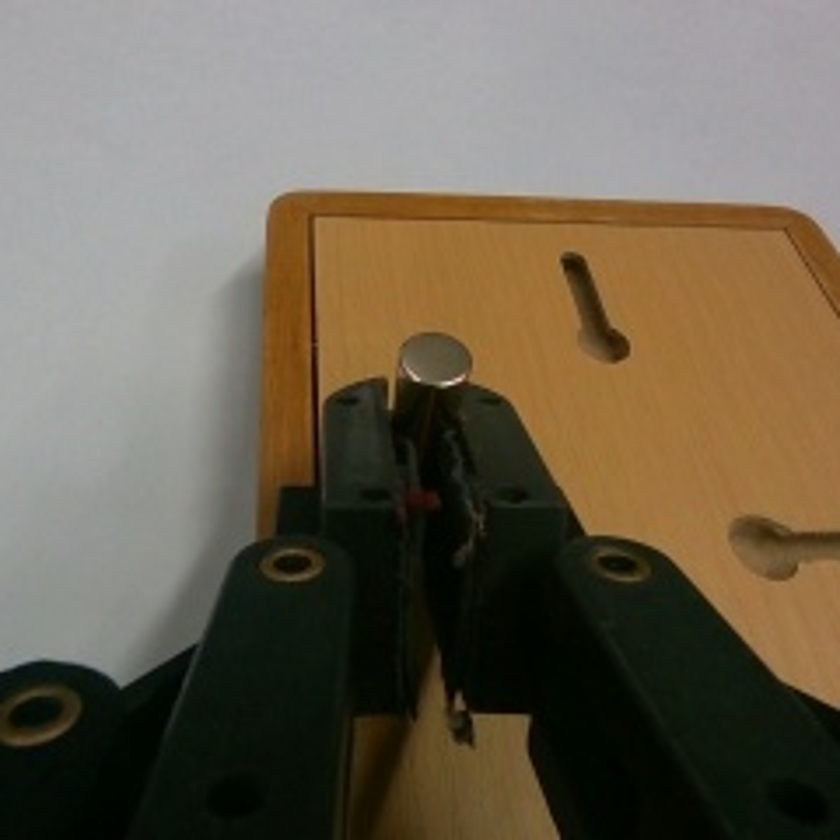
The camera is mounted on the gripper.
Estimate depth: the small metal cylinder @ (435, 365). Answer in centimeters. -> About 9.2 centimeters.
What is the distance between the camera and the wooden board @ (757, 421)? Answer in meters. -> About 0.118 meters.
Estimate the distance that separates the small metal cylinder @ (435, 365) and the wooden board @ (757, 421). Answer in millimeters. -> About 60 millimeters.
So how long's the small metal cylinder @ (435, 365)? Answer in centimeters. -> About 1.5 centimeters.
